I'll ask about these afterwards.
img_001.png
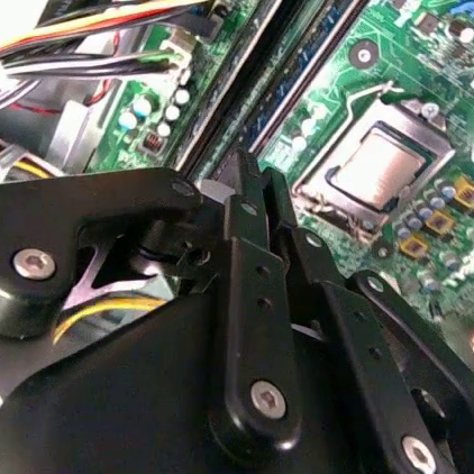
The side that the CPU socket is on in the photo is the right.
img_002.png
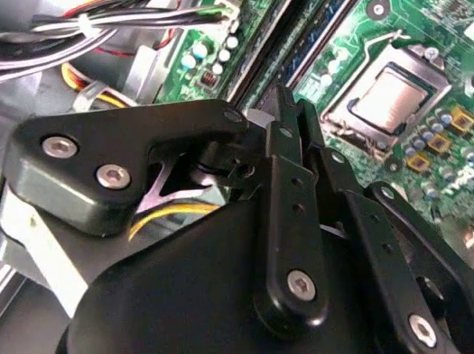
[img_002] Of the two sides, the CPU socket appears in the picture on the right.
